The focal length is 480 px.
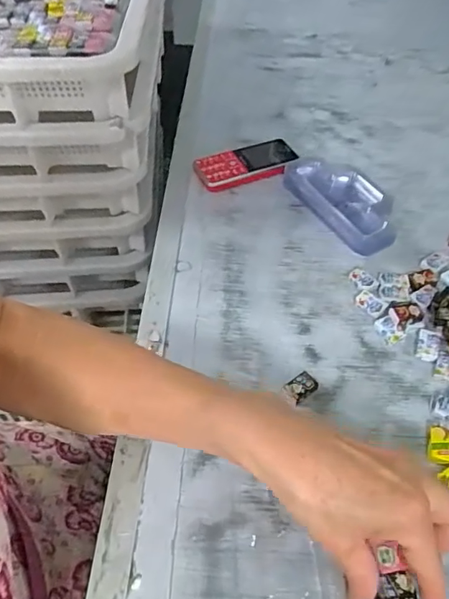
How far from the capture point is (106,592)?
296mm

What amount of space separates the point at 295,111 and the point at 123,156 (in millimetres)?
279

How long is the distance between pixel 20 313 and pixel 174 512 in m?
0.17

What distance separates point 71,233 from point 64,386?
1.033 ft

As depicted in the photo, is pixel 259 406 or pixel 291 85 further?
pixel 291 85

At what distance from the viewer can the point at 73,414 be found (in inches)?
11.87

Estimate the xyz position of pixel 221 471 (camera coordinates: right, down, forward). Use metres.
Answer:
(-0.002, 0.123, 0.345)

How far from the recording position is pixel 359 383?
0.39m

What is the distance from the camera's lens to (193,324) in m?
0.43

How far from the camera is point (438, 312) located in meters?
0.42

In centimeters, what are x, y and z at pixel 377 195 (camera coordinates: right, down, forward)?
(16.0, -10.9, 50.5)

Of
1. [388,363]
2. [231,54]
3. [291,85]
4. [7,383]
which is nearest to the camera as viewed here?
[7,383]

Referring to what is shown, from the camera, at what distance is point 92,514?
41.7cm

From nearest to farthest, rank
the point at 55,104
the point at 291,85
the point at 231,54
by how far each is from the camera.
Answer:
the point at 55,104 → the point at 291,85 → the point at 231,54

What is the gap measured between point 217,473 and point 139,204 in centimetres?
34.1

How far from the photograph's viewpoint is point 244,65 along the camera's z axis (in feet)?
2.57

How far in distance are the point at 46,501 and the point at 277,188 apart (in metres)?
0.39

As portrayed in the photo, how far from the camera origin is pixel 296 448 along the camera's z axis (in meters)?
0.26

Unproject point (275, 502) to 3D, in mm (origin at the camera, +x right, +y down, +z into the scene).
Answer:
(35, 140, 332)

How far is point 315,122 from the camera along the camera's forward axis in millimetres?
646

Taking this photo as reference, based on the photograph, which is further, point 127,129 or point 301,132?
point 301,132

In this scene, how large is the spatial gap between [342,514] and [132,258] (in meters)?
0.44
